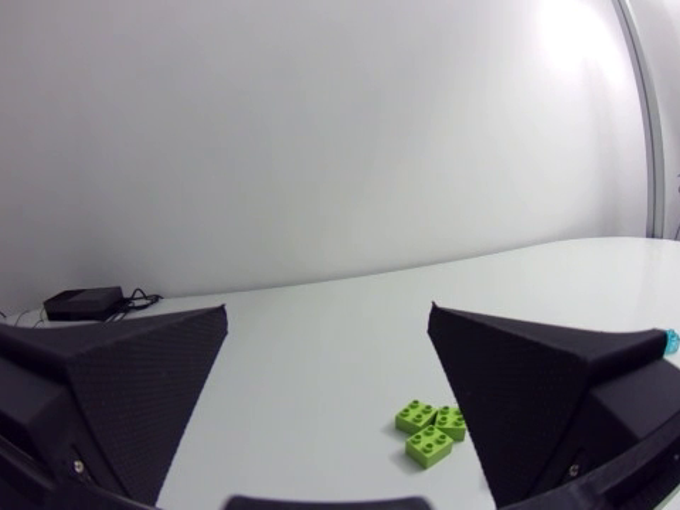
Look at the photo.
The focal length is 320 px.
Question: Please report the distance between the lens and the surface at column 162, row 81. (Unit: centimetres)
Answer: It's about 63.6 centimetres away.

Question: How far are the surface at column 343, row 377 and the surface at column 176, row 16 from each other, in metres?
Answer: Roughly 0.911 metres.

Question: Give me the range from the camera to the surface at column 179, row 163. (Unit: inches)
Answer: That's 27.5 inches.

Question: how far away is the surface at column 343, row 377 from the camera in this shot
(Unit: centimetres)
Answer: Approximately 40.1 centimetres.

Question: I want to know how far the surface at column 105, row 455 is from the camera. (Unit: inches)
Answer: Estimated at 1.7 inches.

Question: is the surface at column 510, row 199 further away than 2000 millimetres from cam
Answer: no

